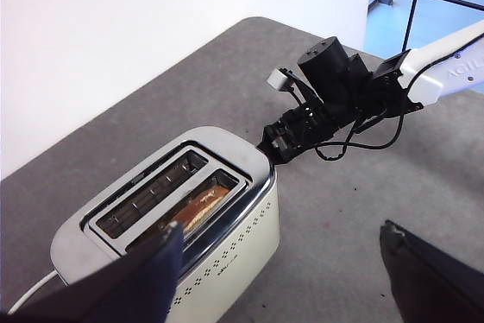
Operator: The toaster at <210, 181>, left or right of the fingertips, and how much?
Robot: Left by 3.5 in.
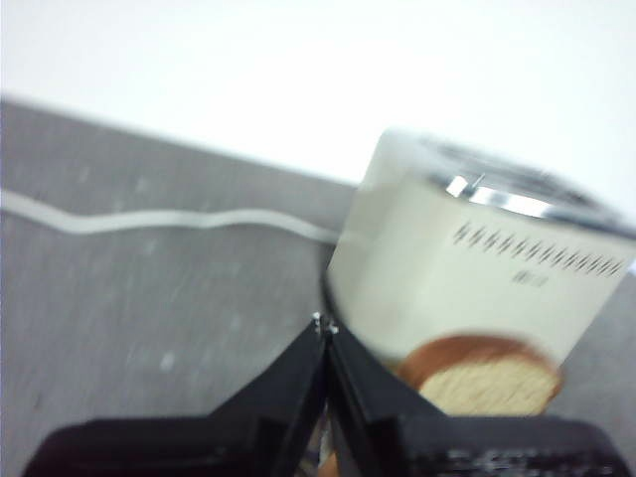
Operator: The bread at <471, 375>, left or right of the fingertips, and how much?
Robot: Right by 2.8 in.
